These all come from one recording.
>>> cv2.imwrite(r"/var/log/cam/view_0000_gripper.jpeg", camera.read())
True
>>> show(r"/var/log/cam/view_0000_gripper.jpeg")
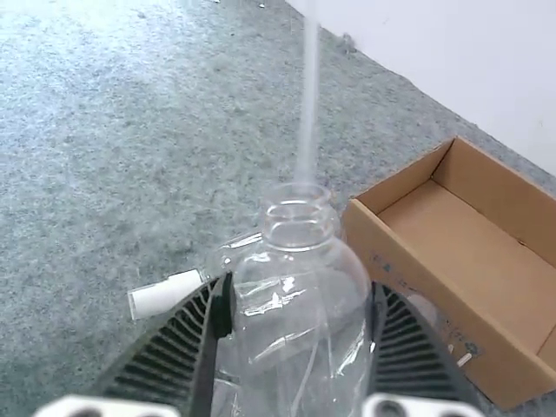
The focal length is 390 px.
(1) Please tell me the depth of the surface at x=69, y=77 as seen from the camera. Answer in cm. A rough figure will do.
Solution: 37 centimeters
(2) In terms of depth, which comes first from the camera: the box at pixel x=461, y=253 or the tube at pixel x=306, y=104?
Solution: the box
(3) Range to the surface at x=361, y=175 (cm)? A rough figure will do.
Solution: 37 centimeters
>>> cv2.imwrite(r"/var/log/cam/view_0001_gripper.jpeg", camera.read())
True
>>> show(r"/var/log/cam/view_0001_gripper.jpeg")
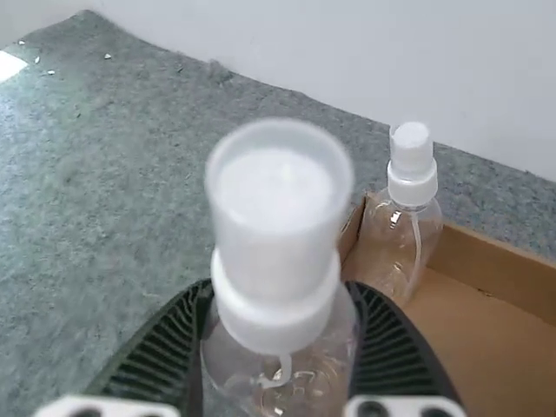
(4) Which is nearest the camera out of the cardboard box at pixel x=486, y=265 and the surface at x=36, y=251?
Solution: the cardboard box at pixel x=486, y=265
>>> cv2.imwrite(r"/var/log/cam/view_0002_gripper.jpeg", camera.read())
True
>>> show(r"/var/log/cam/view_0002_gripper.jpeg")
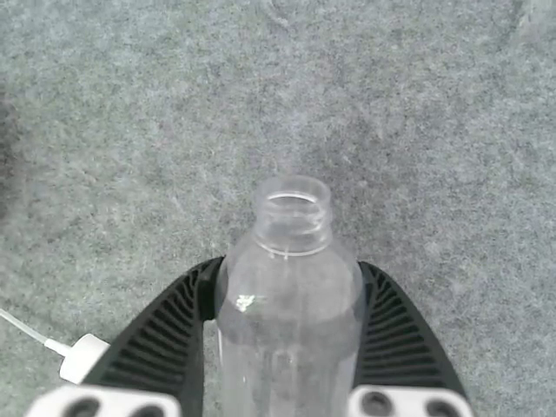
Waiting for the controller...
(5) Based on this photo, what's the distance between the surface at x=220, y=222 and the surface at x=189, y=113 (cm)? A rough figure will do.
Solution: 7 centimeters
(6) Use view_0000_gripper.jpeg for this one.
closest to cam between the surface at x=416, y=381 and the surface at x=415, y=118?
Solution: the surface at x=416, y=381
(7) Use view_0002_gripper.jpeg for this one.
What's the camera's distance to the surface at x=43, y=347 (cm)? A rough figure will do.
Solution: 21 centimeters
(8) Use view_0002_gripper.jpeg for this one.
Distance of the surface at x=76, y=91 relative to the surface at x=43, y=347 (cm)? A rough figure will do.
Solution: 16 centimeters
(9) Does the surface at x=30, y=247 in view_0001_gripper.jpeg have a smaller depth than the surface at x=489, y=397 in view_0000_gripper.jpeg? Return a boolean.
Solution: false
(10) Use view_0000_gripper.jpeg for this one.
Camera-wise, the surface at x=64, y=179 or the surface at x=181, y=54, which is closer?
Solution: the surface at x=64, y=179
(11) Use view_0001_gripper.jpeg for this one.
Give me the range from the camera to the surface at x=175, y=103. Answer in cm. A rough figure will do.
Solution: 43 centimeters
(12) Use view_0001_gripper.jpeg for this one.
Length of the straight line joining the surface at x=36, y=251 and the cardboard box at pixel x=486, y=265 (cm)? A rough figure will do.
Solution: 33 centimeters
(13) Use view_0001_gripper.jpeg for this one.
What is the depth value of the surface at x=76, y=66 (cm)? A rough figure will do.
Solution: 48 centimeters
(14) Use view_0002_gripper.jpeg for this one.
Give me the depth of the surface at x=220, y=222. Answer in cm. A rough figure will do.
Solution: 23 centimeters
